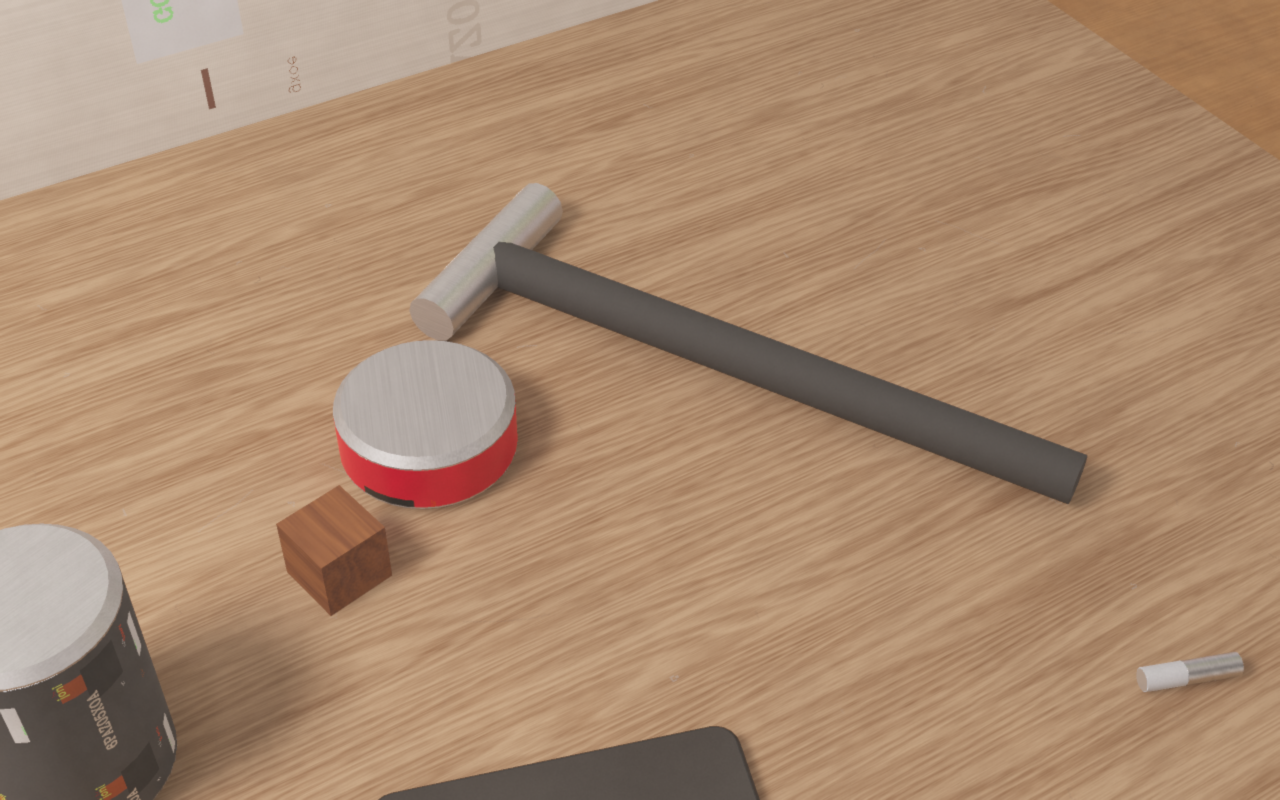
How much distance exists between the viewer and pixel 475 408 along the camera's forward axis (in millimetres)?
729

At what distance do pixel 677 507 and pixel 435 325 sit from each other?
167 millimetres

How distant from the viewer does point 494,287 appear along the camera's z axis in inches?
32.54

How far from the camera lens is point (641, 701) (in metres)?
0.658

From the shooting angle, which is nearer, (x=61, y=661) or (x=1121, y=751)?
(x=61, y=661)

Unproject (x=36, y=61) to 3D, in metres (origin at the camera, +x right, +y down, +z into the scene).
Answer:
(-0.326, -0.183, 0.847)

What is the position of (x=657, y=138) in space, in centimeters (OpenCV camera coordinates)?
(1.0, -15.7, 94.0)

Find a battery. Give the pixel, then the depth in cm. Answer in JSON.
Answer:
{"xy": [1189, 671], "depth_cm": 66.1}

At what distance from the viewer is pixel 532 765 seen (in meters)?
0.626

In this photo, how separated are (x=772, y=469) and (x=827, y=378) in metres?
0.053

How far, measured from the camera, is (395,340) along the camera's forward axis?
2.663 ft

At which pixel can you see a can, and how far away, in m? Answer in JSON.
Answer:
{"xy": [426, 424], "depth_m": 0.721}

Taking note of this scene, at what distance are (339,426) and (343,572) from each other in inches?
3.10

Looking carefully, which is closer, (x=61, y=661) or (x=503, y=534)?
(x=61, y=661)

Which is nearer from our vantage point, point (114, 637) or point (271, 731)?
point (114, 637)

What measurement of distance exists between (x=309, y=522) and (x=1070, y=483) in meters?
0.344

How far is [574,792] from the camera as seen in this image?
618 mm

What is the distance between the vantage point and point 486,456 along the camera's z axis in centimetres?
72.0

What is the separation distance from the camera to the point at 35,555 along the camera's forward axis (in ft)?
1.862
